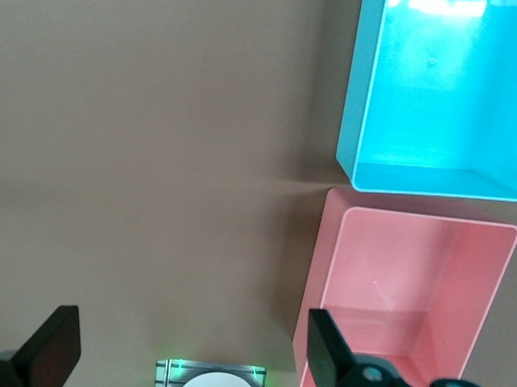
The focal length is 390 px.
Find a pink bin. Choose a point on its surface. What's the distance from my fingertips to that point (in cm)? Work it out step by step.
Where the fingertips would meet: at (197, 316), depth: about 16.4 cm
Pink bin: at (407, 269), depth: about 60.6 cm
Forward = object depth - fingertip depth = 60.6 - 16.4 = 44.2 cm
Right of the fingertips: about 29.9 cm
Down from the fingertips: about 8.8 cm
Total distance = sqrt(forward^2 + right^2 + down^2) = sqrt(44.2^2 + 29.9^2 + 8.8^2) = 54.1 cm
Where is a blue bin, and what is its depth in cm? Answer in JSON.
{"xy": [443, 112], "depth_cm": 53.6}
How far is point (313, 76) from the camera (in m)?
0.511
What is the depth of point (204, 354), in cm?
64.4
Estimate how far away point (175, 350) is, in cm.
64.0
